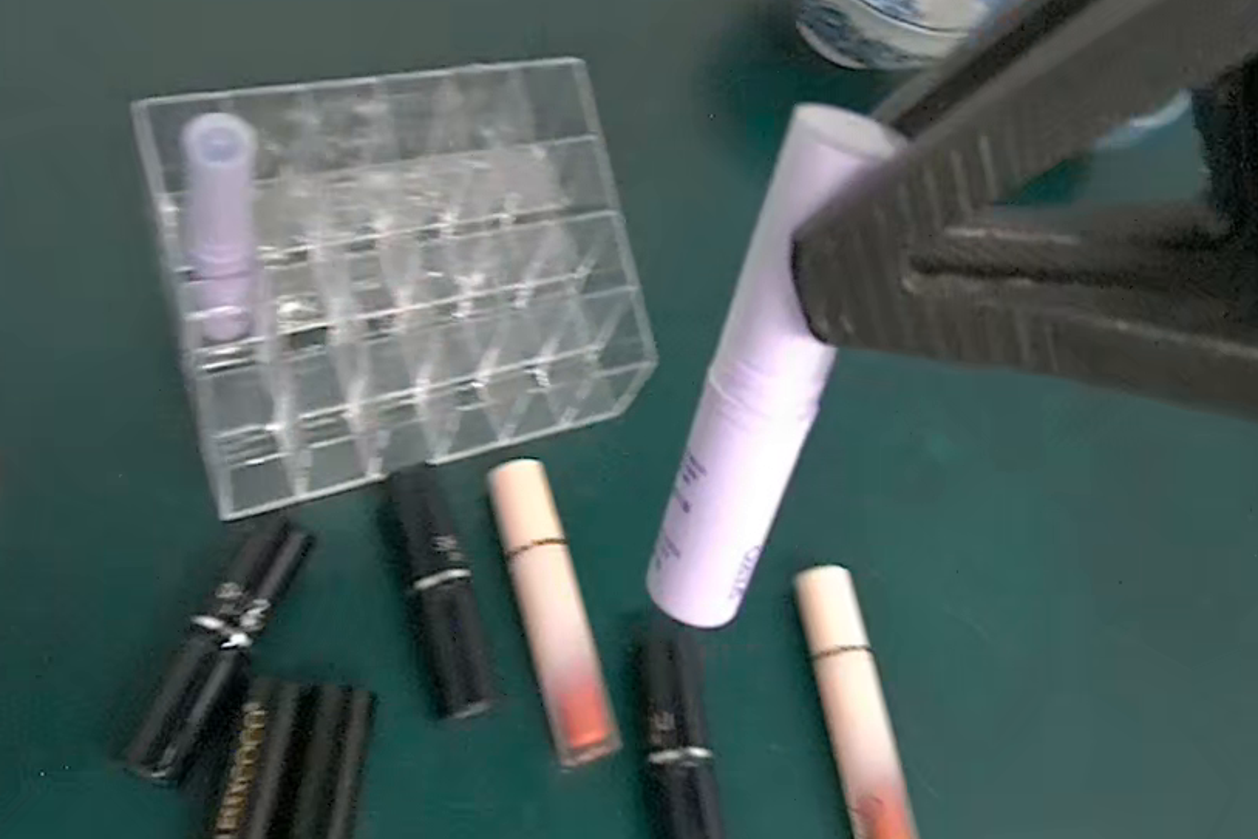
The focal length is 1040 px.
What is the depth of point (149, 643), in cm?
29.9
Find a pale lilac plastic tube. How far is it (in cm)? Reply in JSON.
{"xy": [768, 366], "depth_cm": 15.0}
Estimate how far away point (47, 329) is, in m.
0.33
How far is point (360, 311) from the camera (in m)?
0.35
